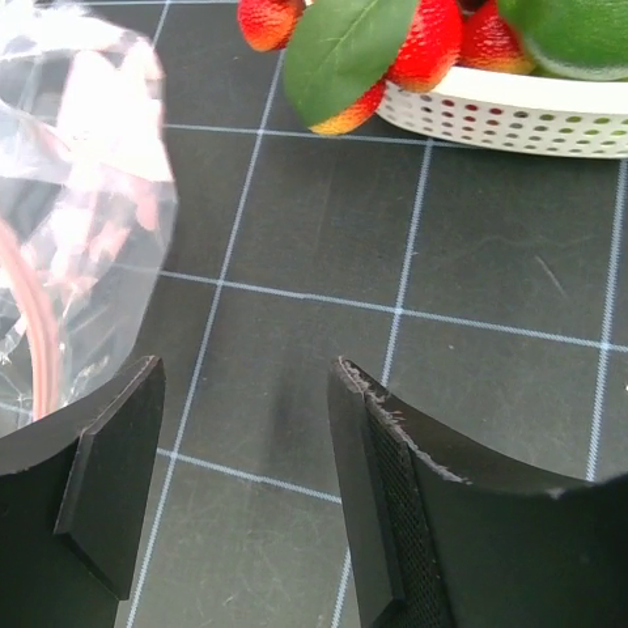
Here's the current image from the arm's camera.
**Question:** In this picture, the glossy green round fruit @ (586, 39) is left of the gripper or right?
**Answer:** right

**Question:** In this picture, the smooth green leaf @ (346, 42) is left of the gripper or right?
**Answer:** right

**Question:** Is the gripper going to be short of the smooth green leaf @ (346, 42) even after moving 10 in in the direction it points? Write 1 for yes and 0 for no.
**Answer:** 0

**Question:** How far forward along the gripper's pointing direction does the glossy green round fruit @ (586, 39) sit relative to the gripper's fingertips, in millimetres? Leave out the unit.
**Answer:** 113

